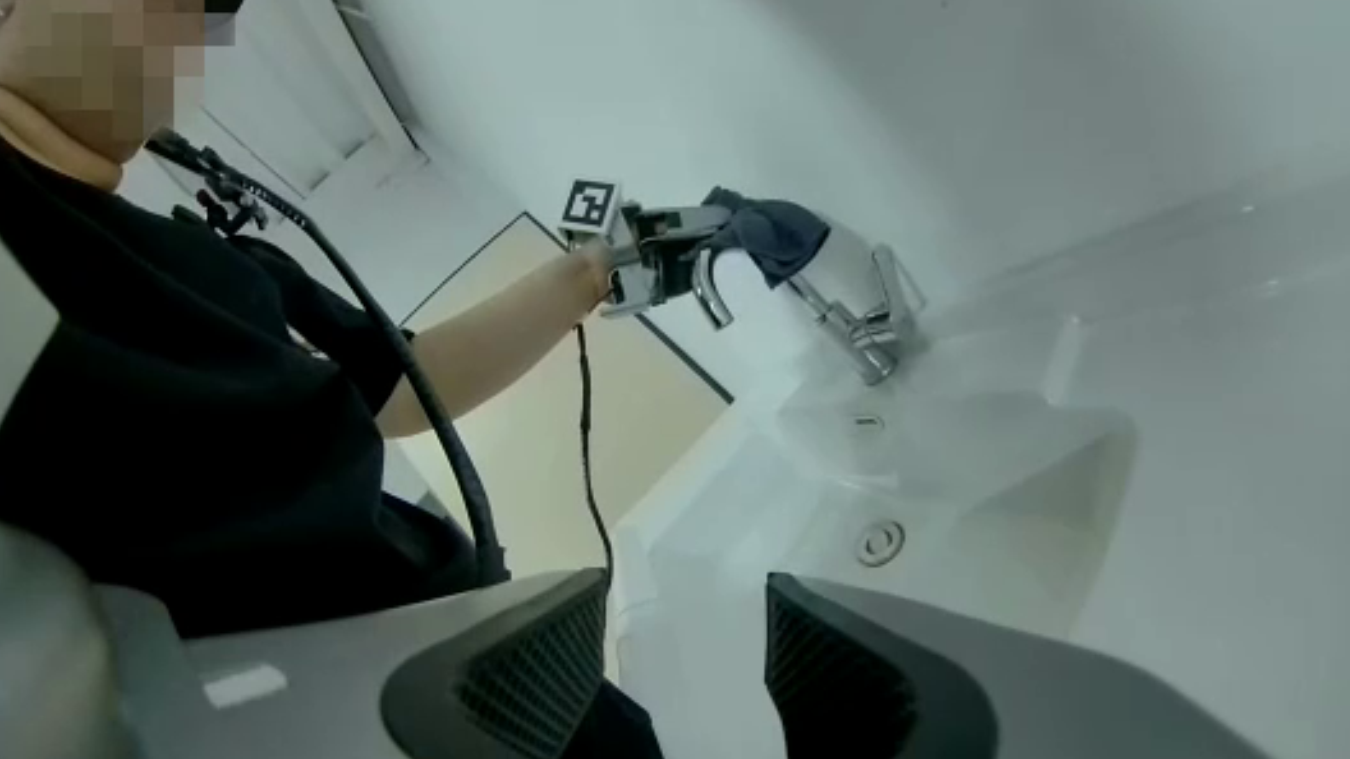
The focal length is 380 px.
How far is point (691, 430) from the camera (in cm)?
123.5
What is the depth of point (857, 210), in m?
0.374
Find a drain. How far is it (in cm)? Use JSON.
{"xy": [880, 545], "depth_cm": 43.5}
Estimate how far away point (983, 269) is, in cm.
30.4
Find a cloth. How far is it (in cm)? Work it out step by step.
Pixel: (783, 236)
Edges: (708, 194), (806, 259)
Span in the image = sqrt((806 - 708)^2 + (259 - 194)^2) = 118 px
Physical span: about 13.4 cm
Depth = focal length * physical span / span in the image = 380 * 13.4 / 118 = 43.2 cm
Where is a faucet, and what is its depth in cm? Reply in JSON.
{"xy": [868, 341], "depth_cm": 42.4}
